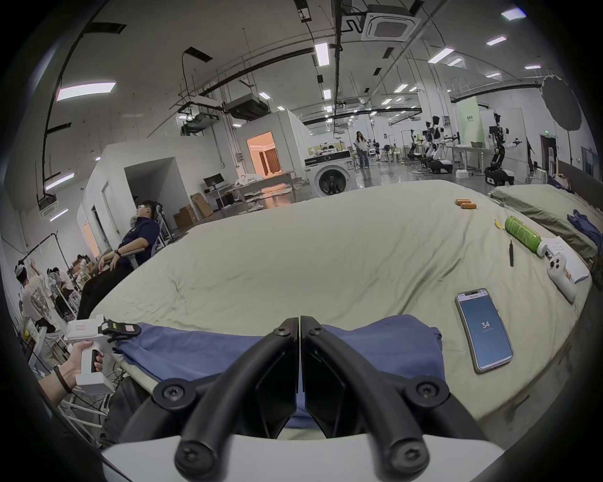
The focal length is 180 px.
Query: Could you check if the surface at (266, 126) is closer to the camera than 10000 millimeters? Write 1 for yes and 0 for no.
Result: 1
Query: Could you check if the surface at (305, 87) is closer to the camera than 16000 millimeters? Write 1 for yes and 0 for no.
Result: 1
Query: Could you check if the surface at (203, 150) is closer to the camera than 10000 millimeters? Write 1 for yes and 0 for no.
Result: 1
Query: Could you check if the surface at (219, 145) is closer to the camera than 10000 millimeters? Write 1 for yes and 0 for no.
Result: 1
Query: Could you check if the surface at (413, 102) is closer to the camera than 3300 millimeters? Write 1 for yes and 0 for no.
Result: 0
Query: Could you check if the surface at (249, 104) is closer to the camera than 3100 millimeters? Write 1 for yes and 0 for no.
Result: 0
